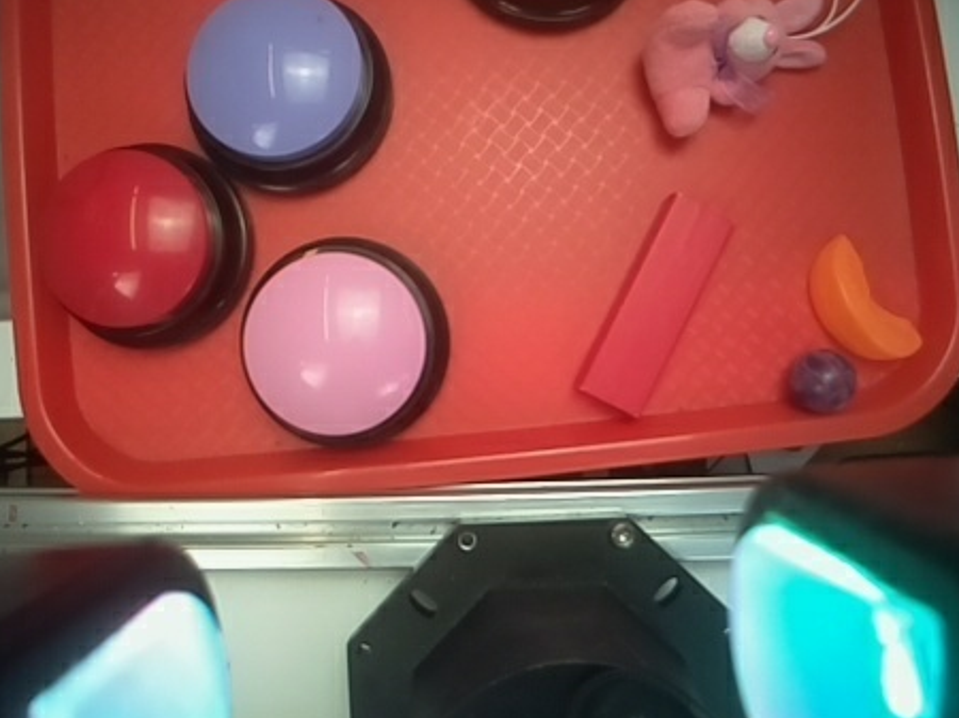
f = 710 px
Input: Looking at the pink button at (339, 346), how wide is it? Tell me briefly.
Output: Just about 7.8 cm.
Input: If you measured straight from the pink button at (339, 346) to the plush at (725, 54) with a ruler, what would you get? Tell me briefly.
Output: They're about 19.3 cm apart.
